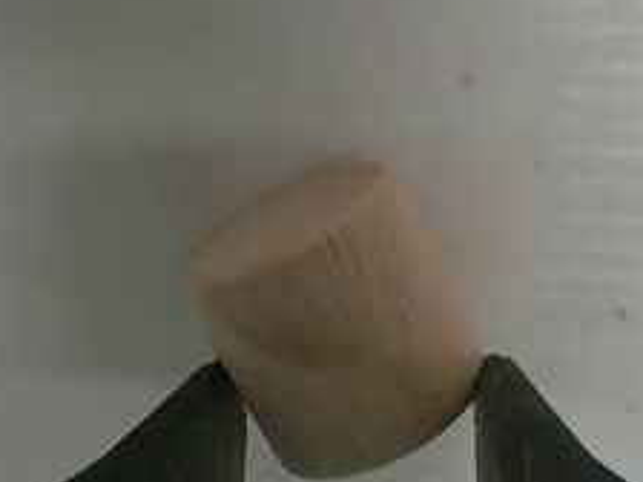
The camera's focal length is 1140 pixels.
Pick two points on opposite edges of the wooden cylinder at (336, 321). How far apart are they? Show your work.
Actual size ≈ 3.8 cm
Edge pixels: (267, 197), (410, 453)
Size in pixels = √((410 − 267)² + (453 − 197)²) = 293 px
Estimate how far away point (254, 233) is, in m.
0.145
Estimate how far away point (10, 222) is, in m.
0.155
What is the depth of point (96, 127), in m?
0.150
